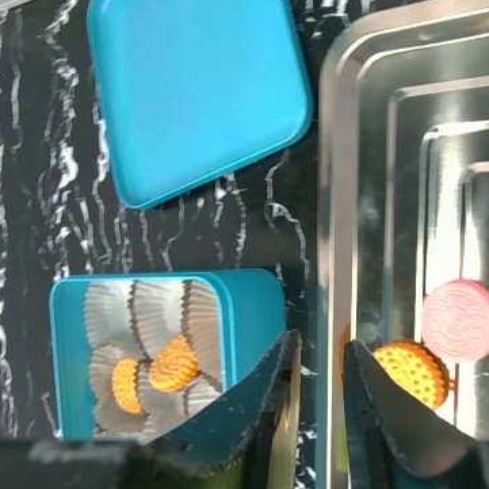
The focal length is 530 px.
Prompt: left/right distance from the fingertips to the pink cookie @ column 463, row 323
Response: right 77 mm

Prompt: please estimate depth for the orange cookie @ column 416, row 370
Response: 295 mm

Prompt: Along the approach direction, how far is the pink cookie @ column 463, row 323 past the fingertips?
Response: 84 mm

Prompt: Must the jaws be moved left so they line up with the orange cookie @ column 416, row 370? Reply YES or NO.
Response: NO

